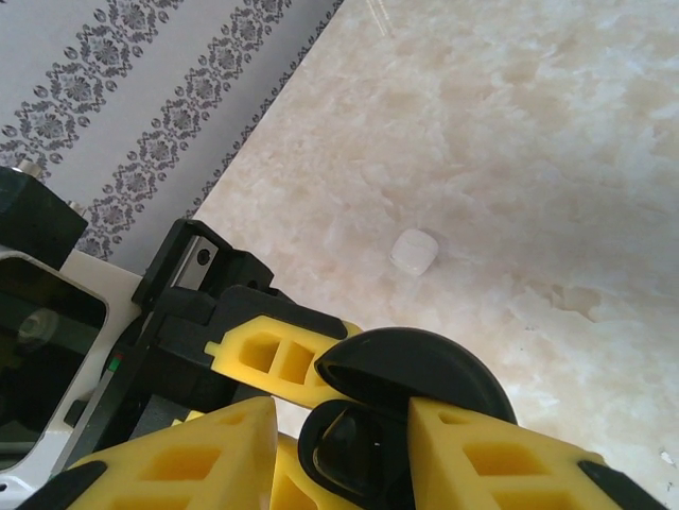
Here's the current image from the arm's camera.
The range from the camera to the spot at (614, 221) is 37.3 cm.
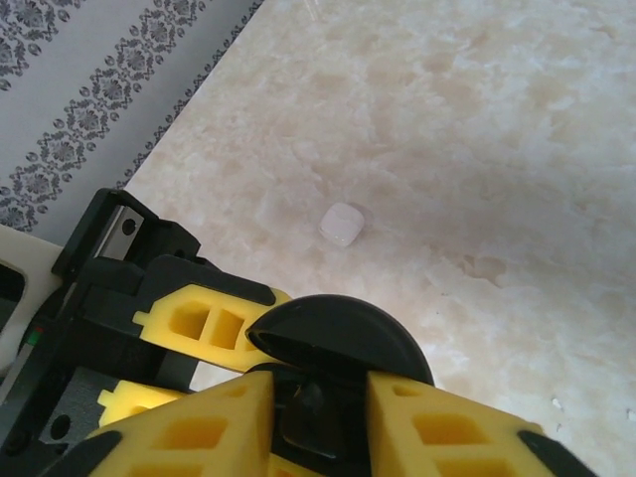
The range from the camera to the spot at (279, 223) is 48.4 cm.
